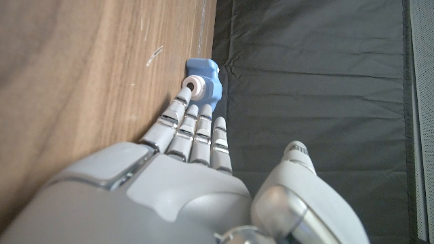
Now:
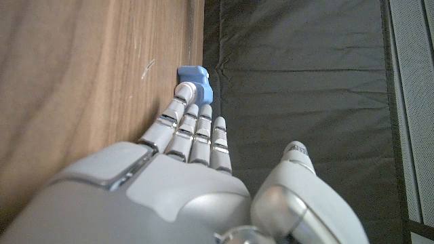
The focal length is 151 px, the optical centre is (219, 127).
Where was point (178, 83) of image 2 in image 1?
[186, 75]
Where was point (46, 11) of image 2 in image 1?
out of view
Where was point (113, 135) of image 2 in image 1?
[109, 126]
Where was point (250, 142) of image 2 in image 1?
[255, 144]
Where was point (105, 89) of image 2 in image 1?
[101, 71]
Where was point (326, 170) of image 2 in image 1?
[333, 179]
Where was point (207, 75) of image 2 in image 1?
[217, 70]
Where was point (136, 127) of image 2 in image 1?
[138, 120]
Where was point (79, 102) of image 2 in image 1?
[65, 82]
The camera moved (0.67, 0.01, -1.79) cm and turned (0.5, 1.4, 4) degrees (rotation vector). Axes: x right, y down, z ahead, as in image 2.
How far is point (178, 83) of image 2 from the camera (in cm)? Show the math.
Match in image 1: (186, 75)
Lens distortion: small
Corrected for the turn = (186, 75) rotated by (-0.5, -1.4, -4) degrees = (179, 79)
Parallax in y = 79 − 83 = -4 px, too small to triangulate
Estimated depth ≈ 28.5 cm
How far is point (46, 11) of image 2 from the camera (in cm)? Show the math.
Match in image 1: out of view, so can't triangulate
Estimated depth ≈ 6.5 cm
